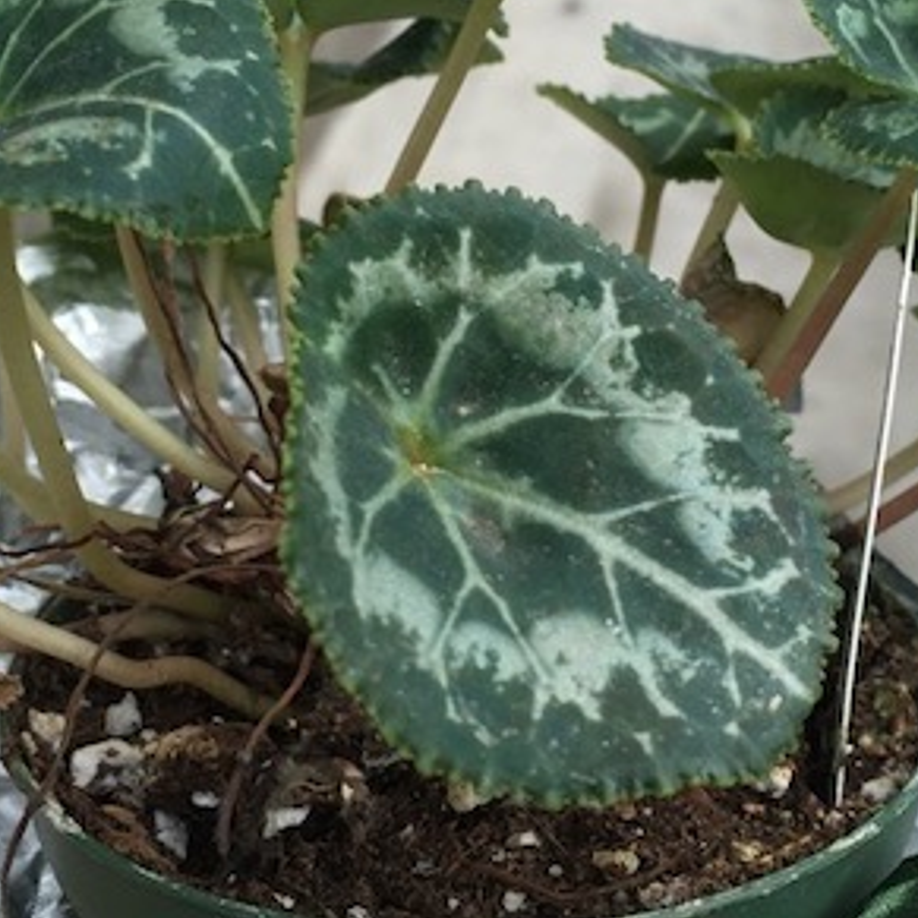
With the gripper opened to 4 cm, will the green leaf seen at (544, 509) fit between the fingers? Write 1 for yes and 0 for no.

0

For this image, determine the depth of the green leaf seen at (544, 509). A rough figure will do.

30 cm

